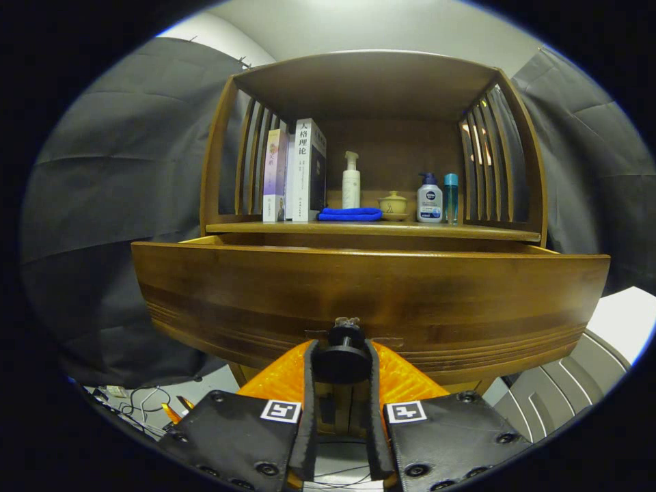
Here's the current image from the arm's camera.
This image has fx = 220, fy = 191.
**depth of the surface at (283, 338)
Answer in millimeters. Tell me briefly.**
178 mm, roughly.

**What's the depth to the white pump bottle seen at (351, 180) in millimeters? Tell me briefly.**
About 524 mm.

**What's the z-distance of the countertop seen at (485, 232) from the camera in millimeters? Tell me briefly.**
Somewhere near 248 mm.

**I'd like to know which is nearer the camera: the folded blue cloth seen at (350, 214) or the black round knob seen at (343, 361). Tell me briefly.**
Closer: the black round knob

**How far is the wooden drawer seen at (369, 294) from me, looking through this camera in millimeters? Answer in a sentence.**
The wooden drawer seen at (369, 294) sits about 154 mm away.

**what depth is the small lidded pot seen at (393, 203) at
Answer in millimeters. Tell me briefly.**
Roughly 514 mm.

